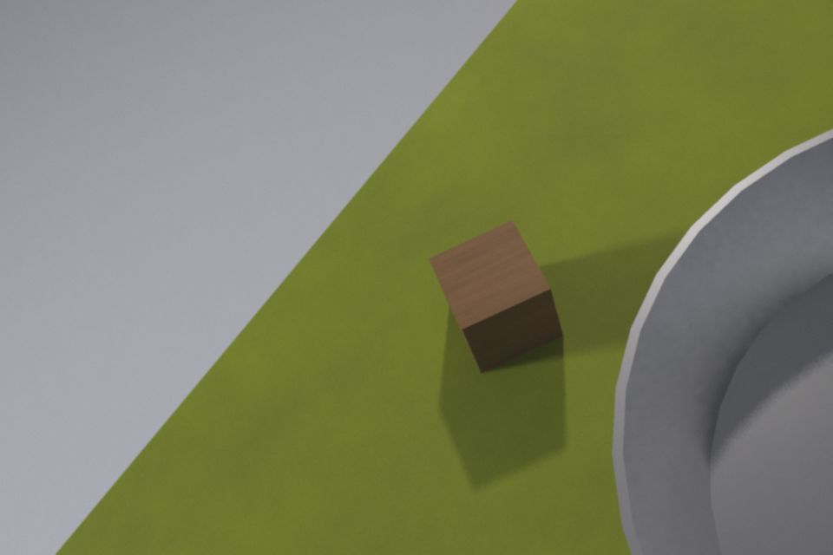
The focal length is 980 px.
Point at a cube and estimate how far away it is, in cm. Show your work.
Pixel: (497, 296)
Opposite edges: (472, 238), (525, 352)
Apparent size = √((525 − 472)² + (352 − 238)²) = 126 px
True size ≈ 4.6 cm
Distance = focal length × true size ÷ apparent size = 980 × 4.6 ÷ 126 = 35.8 cm
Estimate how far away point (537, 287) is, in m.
0.332
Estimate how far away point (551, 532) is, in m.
0.319
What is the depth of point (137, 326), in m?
1.357
